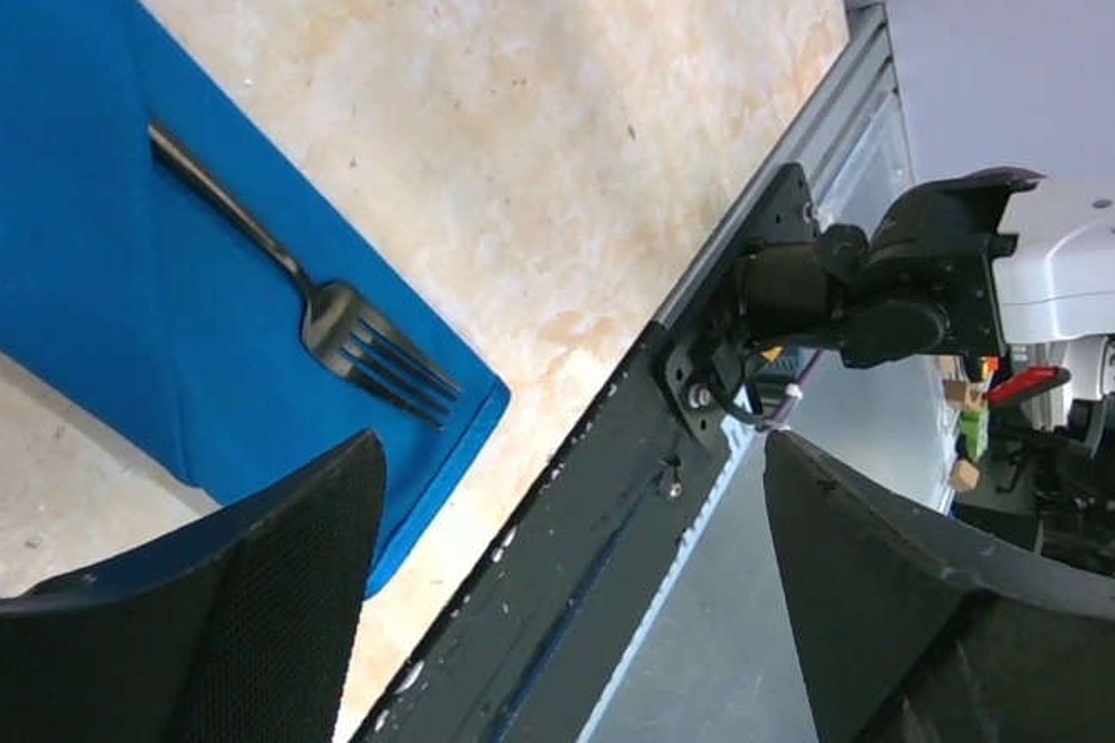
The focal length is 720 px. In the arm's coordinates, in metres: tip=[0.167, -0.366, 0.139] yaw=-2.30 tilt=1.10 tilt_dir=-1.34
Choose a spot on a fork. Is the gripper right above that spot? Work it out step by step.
Fork: at (354, 340)
Going straight down, the gripper lands at: (306, 405)
Gap right in the picture ≈ 0.017 m
Gap up in the picture ≈ 0.020 m
Picture right, in the arm's axes = (cos(yaw), sin(yaw)) = (cos(-2.30), sin(-2.30)) = (-0.666, -0.746)
Picture up, in the arm's axes = (-sin(yaw), cos(yaw)) = (0.746, -0.666)
Move = gap right · picture right + gap up · picture up = 0.017 · (-0.666, -0.746) + 0.020 · (0.746, -0.666) = (0.004, -0.026) m
Goal = tip + move = (0.167, -0.366) + (0.004, -0.026) = (0.171, -0.392) m
Length of the move = √(0.004² + (-0.026)²) = 0.026 m
Lined up (within 0.02 m)? 0.026 ≥ 0.02, so no
